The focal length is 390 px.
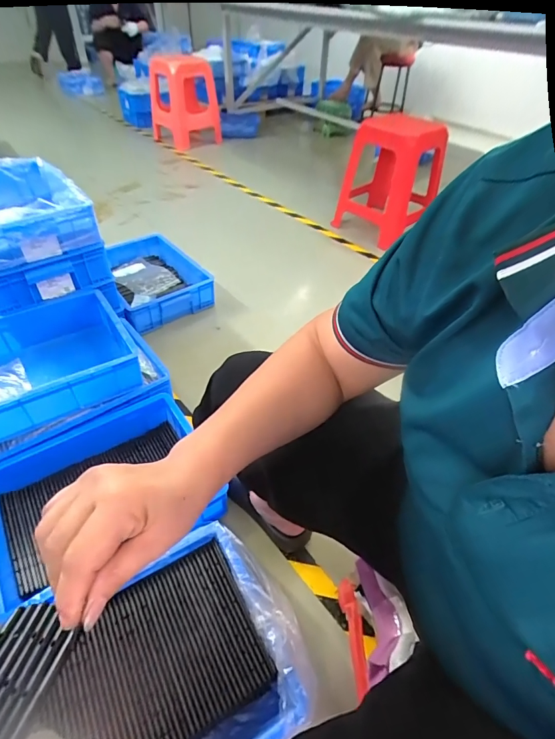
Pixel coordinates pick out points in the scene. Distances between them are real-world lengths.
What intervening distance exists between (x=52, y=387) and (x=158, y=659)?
0.540 metres

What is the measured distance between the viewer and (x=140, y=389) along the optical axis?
0.932 meters

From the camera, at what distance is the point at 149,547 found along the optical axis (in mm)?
257

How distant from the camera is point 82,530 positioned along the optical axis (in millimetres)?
236

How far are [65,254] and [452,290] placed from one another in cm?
104.7

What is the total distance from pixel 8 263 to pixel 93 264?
0.669 feet

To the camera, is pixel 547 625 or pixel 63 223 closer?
pixel 547 625

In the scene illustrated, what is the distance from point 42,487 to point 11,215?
0.817 metres

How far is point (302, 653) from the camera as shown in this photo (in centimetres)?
57.2

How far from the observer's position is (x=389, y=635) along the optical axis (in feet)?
1.567

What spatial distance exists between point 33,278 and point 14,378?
0.257m

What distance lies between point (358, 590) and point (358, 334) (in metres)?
0.409

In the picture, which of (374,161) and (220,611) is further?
(374,161)

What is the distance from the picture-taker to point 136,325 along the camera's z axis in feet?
4.119

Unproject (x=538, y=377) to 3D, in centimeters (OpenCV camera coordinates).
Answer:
(11.8, 0.4, 17.4)

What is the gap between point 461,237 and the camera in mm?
248

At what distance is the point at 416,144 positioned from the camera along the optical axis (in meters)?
1.428

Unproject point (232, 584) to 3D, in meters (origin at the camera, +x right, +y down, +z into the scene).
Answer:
(-0.077, 0.369, 0.665)

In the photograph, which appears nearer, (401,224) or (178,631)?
(178,631)

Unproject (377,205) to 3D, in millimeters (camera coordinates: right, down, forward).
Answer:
(486, -798, 1882)

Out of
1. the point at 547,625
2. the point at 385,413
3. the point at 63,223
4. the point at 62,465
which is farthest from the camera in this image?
the point at 63,223

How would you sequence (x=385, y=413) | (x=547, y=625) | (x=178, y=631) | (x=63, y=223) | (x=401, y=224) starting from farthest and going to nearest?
(x=401, y=224)
(x=63, y=223)
(x=178, y=631)
(x=385, y=413)
(x=547, y=625)

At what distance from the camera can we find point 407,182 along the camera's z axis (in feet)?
5.032
